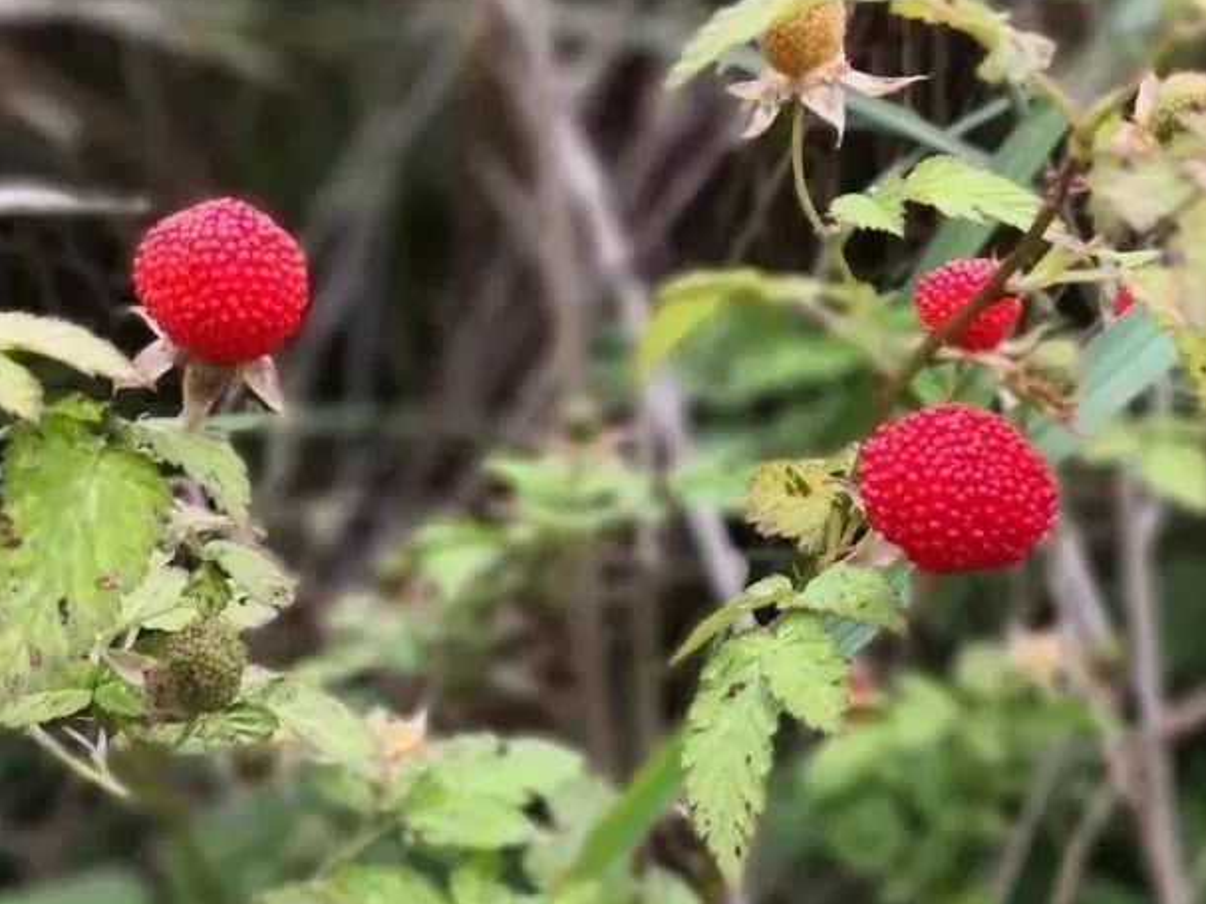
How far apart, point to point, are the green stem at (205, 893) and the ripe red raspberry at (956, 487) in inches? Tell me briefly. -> I get 4.6 inches.
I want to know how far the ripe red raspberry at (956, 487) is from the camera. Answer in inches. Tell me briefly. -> About 12.6 inches from the camera.
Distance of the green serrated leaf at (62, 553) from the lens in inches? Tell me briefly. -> 11.8 inches from the camera.
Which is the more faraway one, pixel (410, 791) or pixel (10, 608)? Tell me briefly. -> I think pixel (410, 791).
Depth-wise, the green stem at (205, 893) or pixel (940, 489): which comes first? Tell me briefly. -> pixel (940, 489)
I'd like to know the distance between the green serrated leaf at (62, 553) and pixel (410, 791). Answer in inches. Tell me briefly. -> Close to 3.3 inches.
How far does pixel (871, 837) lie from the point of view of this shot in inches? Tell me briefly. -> About 20.6 inches.
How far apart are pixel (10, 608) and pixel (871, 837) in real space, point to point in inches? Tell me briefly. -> Just about 9.6 inches.
